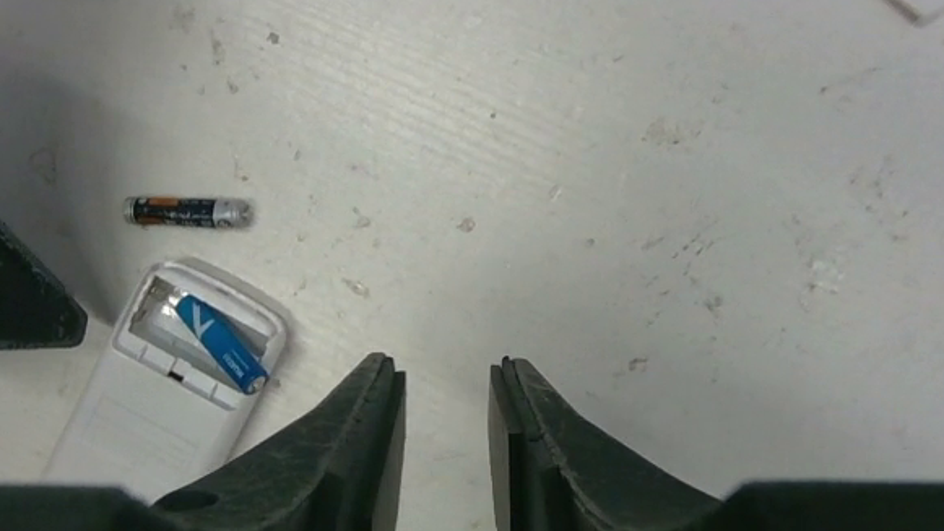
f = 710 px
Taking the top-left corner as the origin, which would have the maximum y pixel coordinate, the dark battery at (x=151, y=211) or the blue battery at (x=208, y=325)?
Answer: The blue battery
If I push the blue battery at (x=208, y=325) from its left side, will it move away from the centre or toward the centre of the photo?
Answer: Toward the centre
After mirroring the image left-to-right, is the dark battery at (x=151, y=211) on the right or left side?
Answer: Right
